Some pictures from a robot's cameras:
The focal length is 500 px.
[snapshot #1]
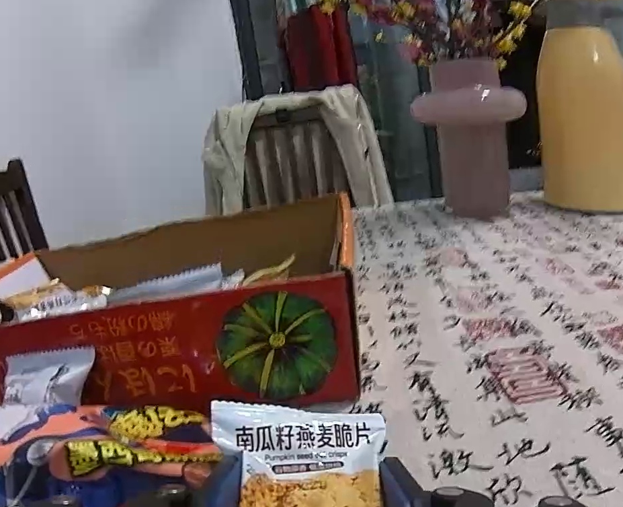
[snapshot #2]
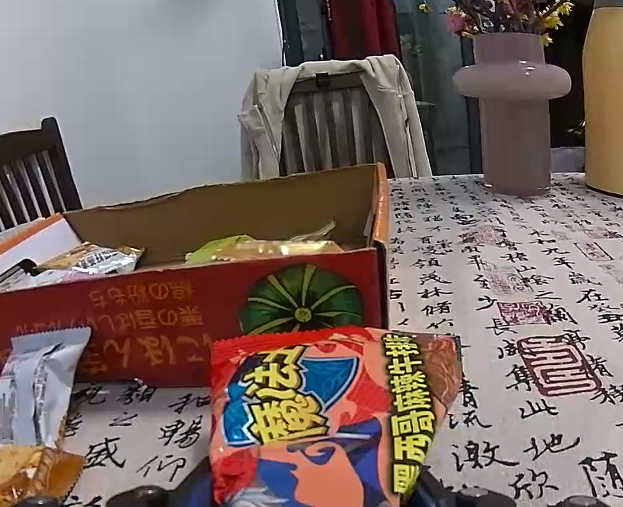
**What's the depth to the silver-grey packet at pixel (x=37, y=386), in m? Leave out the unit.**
0.215

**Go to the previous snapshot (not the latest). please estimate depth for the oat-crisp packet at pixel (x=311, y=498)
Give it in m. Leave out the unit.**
0.111

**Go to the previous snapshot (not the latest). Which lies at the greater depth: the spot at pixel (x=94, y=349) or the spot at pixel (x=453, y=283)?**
spot at pixel (x=453, y=283)

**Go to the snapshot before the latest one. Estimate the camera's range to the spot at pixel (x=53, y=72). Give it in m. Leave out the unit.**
1.466

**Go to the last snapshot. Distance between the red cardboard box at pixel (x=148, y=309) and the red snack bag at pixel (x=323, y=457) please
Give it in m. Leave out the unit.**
0.150

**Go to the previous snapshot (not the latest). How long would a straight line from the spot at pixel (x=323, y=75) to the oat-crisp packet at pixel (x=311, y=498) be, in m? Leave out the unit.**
1.518

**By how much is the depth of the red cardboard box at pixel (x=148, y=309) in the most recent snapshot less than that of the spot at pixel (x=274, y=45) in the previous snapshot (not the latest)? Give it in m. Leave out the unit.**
1.777

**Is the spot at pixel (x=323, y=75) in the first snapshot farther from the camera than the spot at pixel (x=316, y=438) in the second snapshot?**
yes

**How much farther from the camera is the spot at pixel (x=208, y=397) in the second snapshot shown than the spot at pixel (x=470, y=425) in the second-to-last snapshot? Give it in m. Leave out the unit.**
0.033

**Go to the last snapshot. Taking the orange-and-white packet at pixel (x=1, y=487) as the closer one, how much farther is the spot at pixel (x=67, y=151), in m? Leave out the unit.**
1.158

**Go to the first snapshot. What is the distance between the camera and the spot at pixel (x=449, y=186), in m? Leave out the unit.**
0.632

